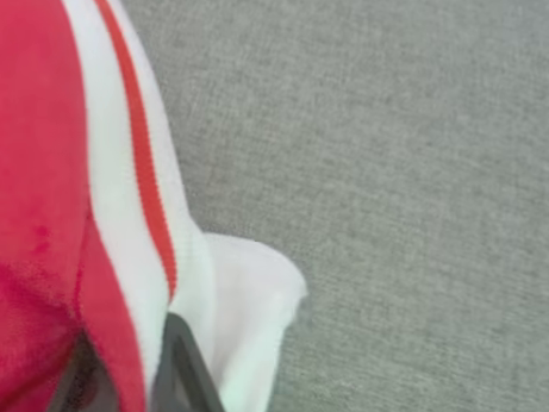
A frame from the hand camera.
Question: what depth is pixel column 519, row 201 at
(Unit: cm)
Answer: 19.7 cm

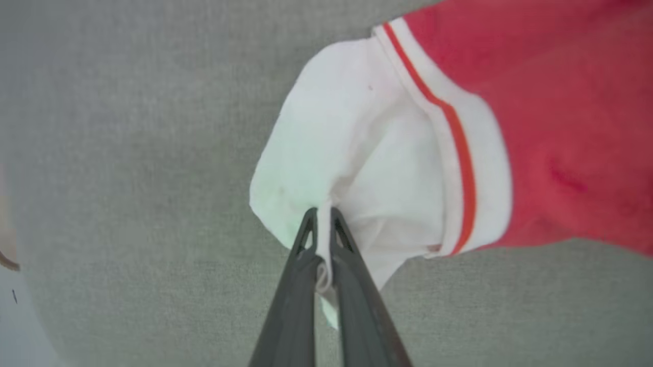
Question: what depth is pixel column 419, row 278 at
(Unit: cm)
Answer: 16.4 cm

